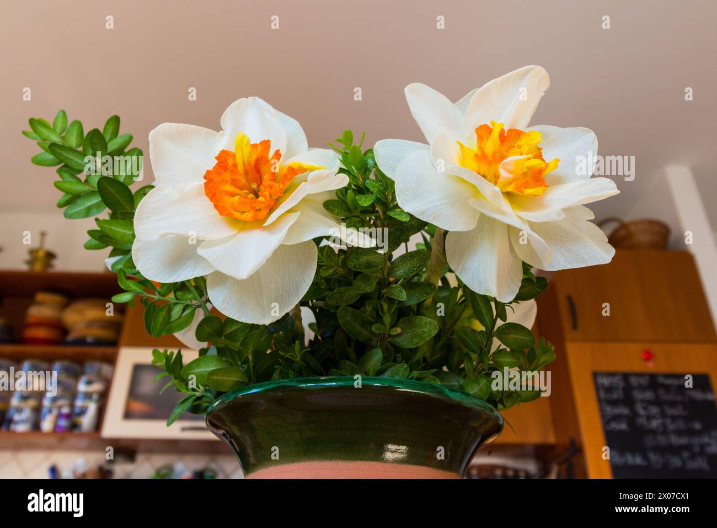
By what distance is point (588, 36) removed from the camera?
233 cm

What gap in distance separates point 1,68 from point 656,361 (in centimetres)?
322

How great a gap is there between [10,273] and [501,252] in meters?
3.47

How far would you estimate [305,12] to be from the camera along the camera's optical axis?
7.32ft

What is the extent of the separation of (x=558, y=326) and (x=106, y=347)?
2245 mm

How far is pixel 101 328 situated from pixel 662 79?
289 centimetres

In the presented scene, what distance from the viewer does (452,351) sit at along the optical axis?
1.36 ft

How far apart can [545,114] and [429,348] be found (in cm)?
263

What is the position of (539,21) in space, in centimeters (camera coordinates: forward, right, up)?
(225, 69, 92)

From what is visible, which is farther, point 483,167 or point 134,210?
point 134,210

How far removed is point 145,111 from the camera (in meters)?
2.75

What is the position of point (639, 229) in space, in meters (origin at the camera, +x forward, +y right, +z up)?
(3.11, 1.48, 0.18)

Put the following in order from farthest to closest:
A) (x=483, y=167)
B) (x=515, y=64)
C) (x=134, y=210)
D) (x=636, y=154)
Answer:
1. (x=636, y=154)
2. (x=515, y=64)
3. (x=134, y=210)
4. (x=483, y=167)

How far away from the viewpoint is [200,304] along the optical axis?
37 cm

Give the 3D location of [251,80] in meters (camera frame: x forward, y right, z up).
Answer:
(2.57, -0.46, 0.80)

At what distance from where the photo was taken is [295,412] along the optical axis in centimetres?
33

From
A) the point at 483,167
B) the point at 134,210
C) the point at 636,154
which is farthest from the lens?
the point at 636,154

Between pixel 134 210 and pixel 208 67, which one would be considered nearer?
pixel 134 210

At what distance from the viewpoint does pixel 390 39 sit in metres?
2.34

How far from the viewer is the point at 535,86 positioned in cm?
37

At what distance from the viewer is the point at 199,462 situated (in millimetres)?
3211

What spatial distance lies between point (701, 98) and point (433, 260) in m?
2.83

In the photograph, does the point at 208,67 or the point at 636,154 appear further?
the point at 636,154
